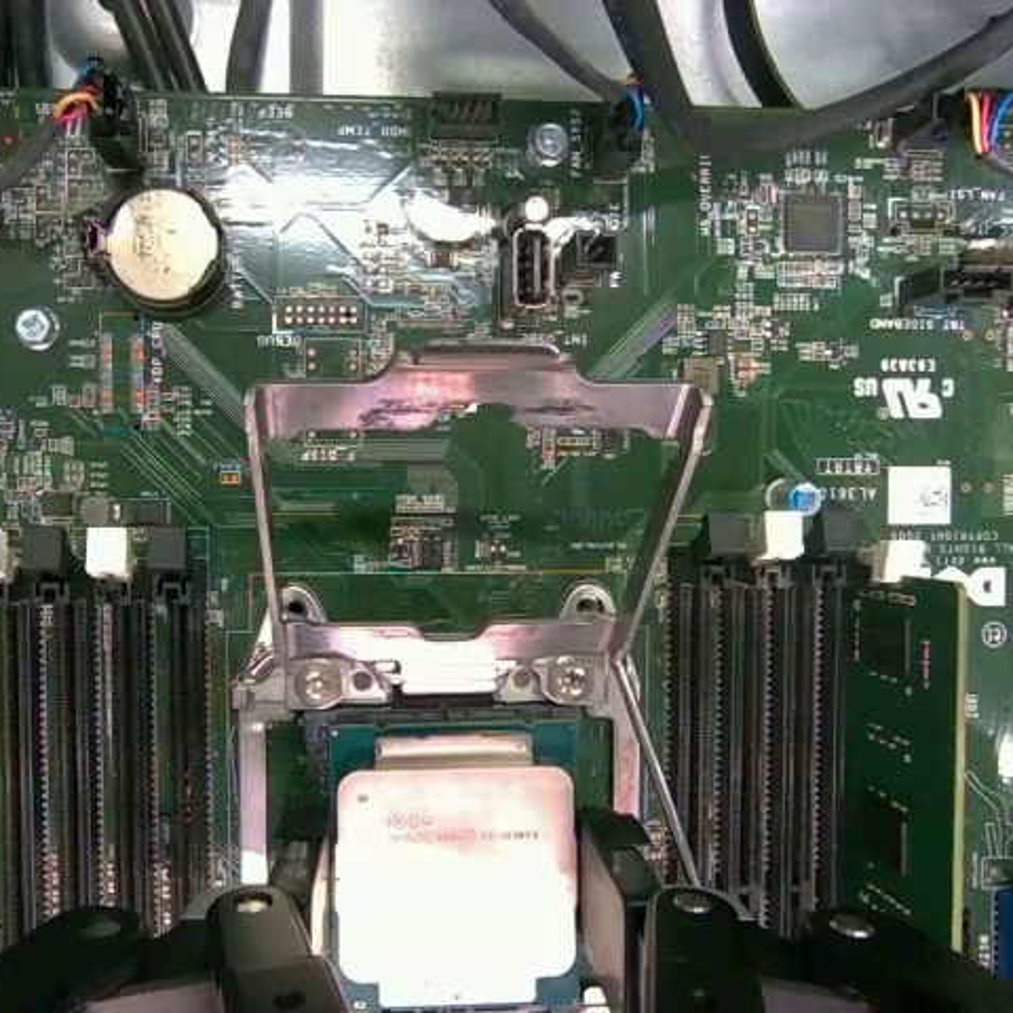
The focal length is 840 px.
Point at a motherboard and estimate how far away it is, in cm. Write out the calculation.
Pixel: (855, 632)
Edges: (505, 893), (532, 102)
Size in the image = sqrt((532 - 505)^2 + (893 - 102)^2) = 791 px
Real size: about 14.6 cm
Distance = focal length * real size / size in the image = 840 * 14.6 / 791 = 15.5 cm
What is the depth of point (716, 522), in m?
0.143
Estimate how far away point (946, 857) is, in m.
0.133
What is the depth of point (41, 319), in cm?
15.3
